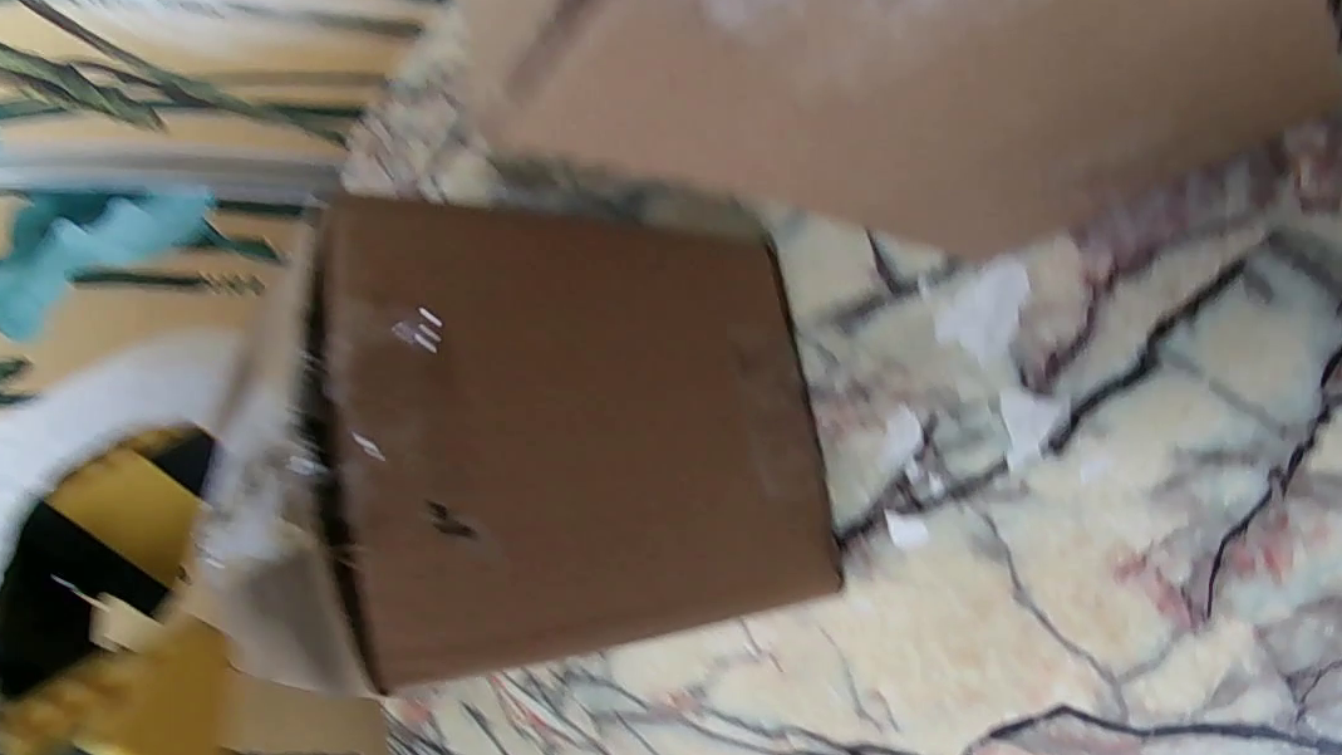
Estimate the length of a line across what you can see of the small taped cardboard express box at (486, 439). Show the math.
Real size ~ 12.5 cm
Opposite edges: (440, 205), (531, 661)
Size in pixels = sqrt((531 - 440)**2 + (661 - 205)**2) = 465 px
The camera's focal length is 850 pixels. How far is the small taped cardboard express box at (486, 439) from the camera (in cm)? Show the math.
Depth = focal length * real size / size in pixels = 850 * 12.5 / 465 = 22.8 cm
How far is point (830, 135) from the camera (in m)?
0.145
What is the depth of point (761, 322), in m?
0.288
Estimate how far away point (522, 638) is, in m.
0.214
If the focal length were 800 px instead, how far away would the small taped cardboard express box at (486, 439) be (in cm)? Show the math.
Depth = focal length * real size / size in pixels = 800 * 12.5 / 465 = 21.5 cm
